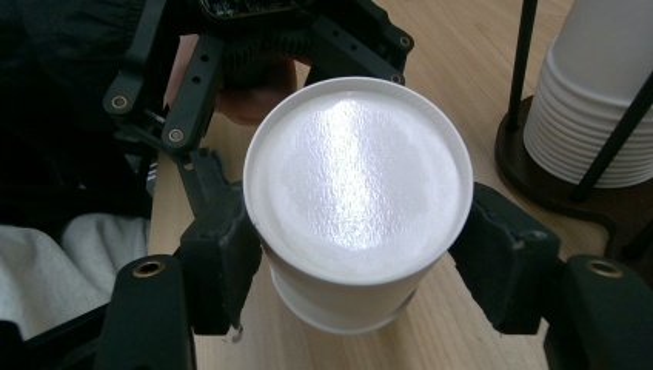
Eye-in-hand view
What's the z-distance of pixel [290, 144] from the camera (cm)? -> 9.1 cm
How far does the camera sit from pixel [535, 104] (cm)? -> 20.1 cm
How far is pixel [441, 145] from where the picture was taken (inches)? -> 3.5 in
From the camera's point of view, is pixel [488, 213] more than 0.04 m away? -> Yep
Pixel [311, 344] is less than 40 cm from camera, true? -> Yep
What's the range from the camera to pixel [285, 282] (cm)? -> 9.4 cm
